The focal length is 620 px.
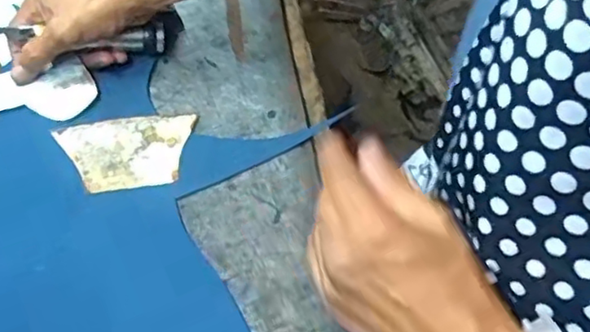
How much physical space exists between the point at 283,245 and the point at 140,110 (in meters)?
0.166

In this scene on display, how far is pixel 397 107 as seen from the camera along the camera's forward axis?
184.5 cm

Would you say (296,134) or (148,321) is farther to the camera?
(296,134)

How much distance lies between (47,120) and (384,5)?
4.846 ft

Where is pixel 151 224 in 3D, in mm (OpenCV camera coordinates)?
(-107, 42, 457)

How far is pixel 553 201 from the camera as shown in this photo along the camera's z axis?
0.292 metres

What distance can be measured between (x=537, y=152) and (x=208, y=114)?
29.7cm

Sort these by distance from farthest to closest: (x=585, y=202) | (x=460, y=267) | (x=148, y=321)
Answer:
(x=148, y=321)
(x=460, y=267)
(x=585, y=202)

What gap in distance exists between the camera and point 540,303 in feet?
1.031

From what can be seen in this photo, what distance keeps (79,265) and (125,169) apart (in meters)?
0.082

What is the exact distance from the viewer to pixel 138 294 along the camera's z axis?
0.430 meters

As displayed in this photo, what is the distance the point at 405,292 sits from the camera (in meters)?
0.314

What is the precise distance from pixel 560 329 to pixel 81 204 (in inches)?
12.49

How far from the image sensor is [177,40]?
0.554m

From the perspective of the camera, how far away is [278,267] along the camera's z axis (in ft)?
1.490

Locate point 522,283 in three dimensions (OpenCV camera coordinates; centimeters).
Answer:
(10.7, 5.4, 31.6)

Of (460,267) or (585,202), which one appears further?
(460,267)

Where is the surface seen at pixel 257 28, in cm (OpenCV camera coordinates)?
(-3.7, -12.9, 56.9)

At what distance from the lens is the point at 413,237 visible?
31.5 centimetres

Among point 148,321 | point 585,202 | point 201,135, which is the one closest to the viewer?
point 585,202

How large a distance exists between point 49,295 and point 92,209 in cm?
6.8

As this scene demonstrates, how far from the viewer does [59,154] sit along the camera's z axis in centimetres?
47.7
